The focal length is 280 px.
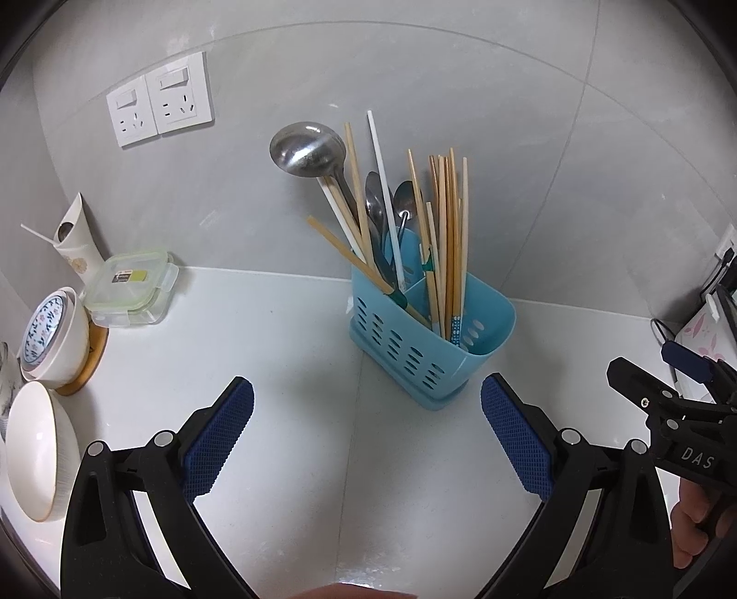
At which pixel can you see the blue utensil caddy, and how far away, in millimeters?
(431, 343), 229 millimeters

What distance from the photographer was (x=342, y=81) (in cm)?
20.5

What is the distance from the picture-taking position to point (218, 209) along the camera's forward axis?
332mm

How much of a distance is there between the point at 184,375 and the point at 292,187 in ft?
0.904

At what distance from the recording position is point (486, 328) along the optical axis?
27.2 cm

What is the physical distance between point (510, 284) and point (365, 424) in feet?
0.952

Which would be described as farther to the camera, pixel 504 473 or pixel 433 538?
pixel 504 473

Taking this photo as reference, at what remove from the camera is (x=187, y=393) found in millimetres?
294

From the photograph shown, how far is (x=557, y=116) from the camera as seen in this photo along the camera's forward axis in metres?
0.192

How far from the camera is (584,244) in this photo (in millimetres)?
309

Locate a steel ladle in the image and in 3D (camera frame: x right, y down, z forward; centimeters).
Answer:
(307, 150), at (-4.6, -12.2, 20.0)

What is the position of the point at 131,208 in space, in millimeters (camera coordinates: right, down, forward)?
(-380, -154, 323)

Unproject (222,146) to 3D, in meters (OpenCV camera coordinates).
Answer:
(-0.164, -0.180, 0.260)

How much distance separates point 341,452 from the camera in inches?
10.69

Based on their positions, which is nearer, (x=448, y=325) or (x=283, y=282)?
(x=448, y=325)

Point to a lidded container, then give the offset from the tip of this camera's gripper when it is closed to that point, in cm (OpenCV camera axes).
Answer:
(131, 288), offset (-34.8, -5.6, 18.7)

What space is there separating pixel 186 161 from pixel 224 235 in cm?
12.8

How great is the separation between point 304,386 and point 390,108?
313mm

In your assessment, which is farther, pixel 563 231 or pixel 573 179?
pixel 563 231

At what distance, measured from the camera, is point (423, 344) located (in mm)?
239
